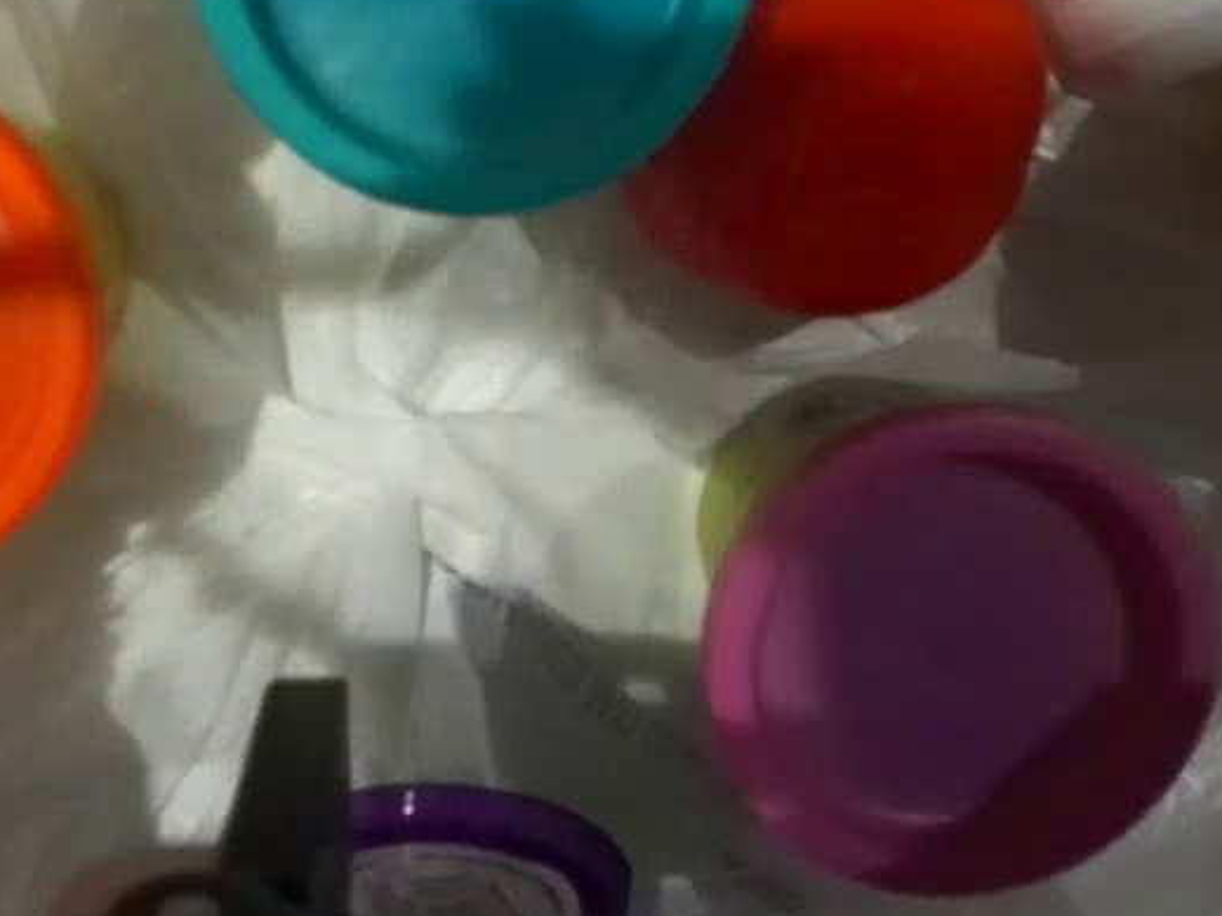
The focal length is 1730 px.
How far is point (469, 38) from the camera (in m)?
0.158
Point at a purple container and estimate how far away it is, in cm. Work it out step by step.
Location: (961, 615)
Endpoints: (705, 649), (1218, 649)
Size in the image = 1218 - 705 = 513 px
True size ≈ 5.2 cm
Depth = focal length * true size / size in the image = 1730 * 5.2 / 513 = 17.5 cm
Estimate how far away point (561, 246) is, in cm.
20.9
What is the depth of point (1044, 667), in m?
0.179
